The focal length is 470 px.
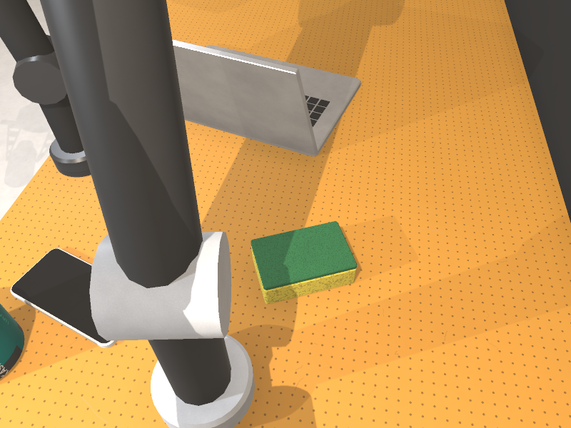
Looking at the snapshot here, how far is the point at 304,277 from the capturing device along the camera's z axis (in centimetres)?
53.3

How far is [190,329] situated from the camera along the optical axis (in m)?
0.316

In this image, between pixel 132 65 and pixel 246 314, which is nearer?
pixel 132 65

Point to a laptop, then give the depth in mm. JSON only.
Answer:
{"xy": [261, 96], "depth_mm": 614}

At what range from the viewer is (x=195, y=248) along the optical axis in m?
0.309

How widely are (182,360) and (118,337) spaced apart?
6.4 centimetres

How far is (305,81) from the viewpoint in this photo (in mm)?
839

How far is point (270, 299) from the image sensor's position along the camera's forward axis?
0.546m

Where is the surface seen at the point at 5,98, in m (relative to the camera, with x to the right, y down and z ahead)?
(-1.183, -0.490, 1.997)

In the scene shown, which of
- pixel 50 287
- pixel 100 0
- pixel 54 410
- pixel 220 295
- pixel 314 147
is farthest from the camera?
pixel 314 147

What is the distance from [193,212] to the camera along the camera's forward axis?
0.983ft

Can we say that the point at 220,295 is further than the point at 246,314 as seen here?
No

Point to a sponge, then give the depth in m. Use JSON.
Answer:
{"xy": [302, 262], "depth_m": 0.548}

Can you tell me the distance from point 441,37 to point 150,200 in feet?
2.843

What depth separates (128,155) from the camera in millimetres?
251

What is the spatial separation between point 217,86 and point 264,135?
117 millimetres

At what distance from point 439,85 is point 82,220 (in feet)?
2.074

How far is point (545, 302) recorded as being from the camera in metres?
0.549

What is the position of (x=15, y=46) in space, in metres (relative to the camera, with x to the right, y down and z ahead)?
(-0.319, -0.199, 0.559)
